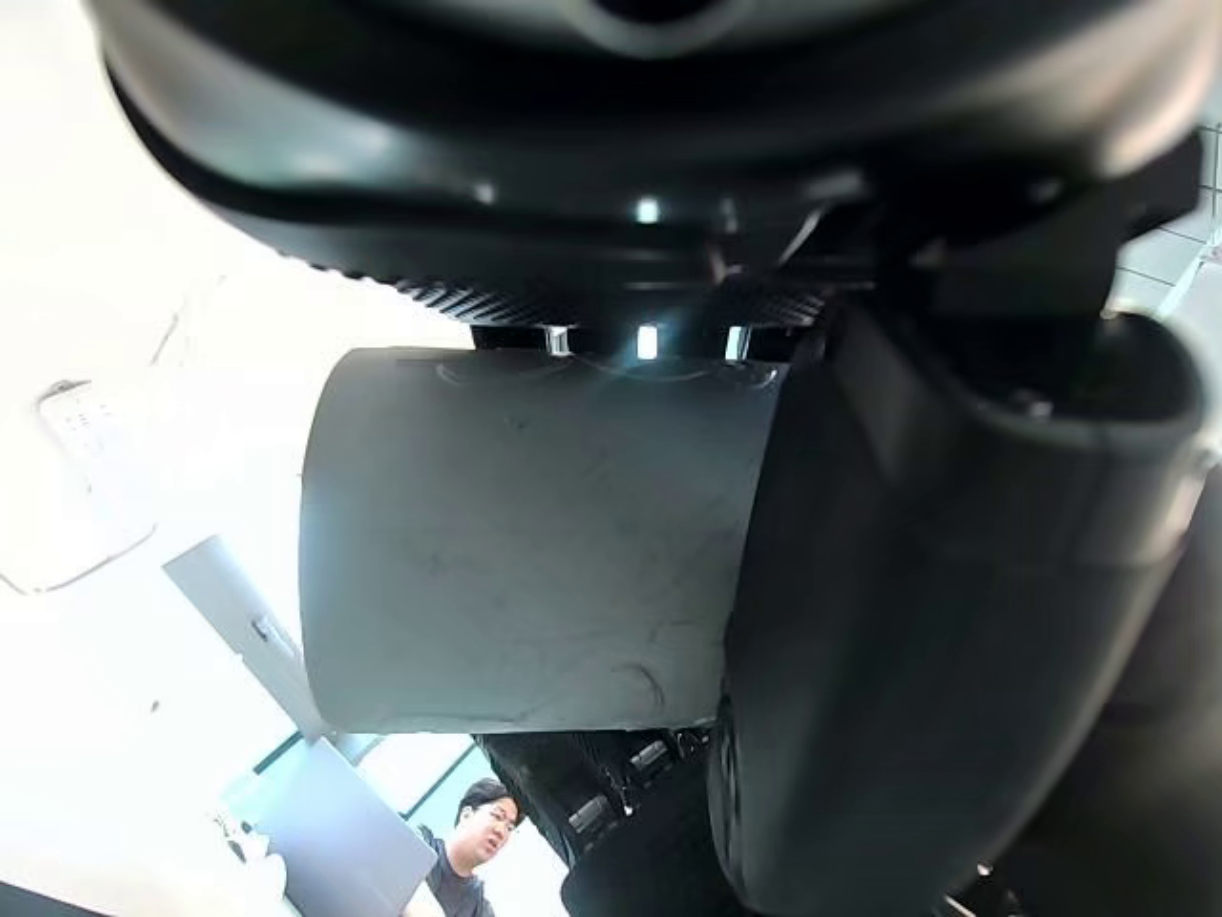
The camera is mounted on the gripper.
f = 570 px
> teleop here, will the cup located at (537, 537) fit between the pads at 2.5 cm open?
no
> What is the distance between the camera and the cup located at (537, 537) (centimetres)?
~7.3 cm
